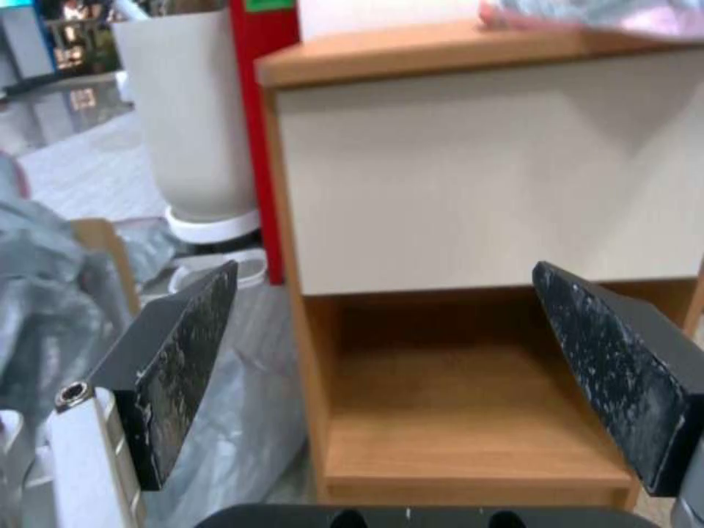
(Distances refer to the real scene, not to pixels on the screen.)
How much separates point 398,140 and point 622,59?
0.536ft

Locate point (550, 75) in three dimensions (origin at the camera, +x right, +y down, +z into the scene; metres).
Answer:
(0.146, -0.103, 0.261)

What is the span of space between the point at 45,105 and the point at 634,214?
502.4 centimetres

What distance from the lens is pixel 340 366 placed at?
0.58 m

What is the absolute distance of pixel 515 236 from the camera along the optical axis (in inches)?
12.35

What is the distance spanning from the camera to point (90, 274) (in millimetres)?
636

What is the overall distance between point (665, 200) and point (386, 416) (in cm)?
36.1

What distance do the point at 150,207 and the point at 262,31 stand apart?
3.002ft

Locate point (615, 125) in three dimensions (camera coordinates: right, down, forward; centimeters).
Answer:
(20.2, -8.0, 27.1)

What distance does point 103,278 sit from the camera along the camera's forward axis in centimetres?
65.9

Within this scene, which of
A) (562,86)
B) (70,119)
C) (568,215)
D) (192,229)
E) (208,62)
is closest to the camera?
(562,86)

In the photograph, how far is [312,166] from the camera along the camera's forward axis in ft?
0.99

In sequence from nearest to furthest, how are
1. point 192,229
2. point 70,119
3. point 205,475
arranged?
point 205,475 → point 192,229 → point 70,119

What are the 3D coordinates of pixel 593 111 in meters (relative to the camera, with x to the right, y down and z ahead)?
(0.183, -0.086, 0.269)

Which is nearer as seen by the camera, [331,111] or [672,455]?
[672,455]

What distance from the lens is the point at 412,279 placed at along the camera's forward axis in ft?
1.11

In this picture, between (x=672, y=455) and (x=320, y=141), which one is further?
(x=320, y=141)

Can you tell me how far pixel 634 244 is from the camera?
30.7cm

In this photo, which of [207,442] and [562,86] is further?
[207,442]

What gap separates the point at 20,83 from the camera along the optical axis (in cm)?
411.5

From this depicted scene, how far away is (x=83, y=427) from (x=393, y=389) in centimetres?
50.2

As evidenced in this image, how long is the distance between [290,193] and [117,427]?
9.90 inches

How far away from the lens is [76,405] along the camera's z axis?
70mm
